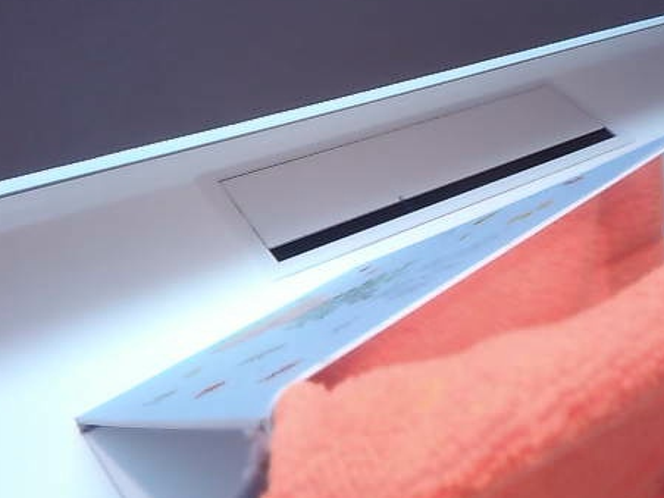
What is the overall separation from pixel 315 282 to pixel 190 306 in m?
0.08

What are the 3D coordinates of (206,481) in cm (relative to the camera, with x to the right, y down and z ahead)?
(-6.3, 11.7, 34.6)

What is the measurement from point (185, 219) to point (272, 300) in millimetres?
96

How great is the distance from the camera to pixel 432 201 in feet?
1.75

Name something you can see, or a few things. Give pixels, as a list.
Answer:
- mirror [313,332]

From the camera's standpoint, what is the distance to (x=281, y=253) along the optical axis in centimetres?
47.2

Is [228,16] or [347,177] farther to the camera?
[347,177]

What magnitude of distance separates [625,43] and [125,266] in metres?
0.65

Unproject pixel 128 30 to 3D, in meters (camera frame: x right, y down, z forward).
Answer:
(-0.130, -0.140, 0.427)

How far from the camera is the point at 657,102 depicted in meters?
0.69

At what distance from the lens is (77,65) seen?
0.42m

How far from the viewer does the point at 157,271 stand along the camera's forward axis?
1.468ft

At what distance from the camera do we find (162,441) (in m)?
0.36

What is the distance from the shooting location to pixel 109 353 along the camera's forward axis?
0.40m

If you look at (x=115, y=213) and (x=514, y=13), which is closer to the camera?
(x=115, y=213)

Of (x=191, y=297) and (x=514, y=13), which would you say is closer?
(x=191, y=297)

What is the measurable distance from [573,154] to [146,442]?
1.456 feet

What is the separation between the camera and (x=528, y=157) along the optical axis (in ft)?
1.94
